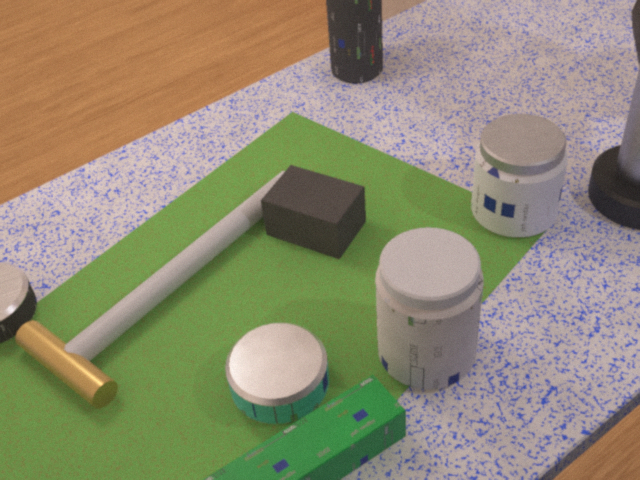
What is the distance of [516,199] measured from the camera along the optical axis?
76.0 centimetres

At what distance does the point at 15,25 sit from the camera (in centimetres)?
283.8

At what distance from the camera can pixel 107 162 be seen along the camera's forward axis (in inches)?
36.82

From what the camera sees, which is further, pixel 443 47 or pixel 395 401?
pixel 443 47

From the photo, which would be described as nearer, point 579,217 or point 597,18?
point 579,217

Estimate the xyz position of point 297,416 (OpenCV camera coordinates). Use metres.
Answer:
(-0.018, 0.144, 0.663)

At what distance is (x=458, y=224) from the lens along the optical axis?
2.692 feet

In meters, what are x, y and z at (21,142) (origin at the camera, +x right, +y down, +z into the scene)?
(-0.861, -0.281, 2.345)

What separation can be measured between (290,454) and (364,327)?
0.165 m

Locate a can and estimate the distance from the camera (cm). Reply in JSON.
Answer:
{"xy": [277, 373], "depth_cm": 66.3}

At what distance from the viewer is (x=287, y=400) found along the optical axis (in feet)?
2.120

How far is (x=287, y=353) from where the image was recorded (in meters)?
0.677

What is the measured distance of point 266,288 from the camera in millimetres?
777

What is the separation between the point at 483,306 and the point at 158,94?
1908mm

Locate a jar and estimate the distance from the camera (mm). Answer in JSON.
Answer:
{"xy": [428, 307], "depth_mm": 608}

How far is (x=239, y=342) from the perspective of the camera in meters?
0.689

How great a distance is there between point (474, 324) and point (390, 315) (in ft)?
0.226

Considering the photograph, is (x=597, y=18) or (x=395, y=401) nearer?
(x=395, y=401)

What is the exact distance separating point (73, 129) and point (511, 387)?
195.9cm
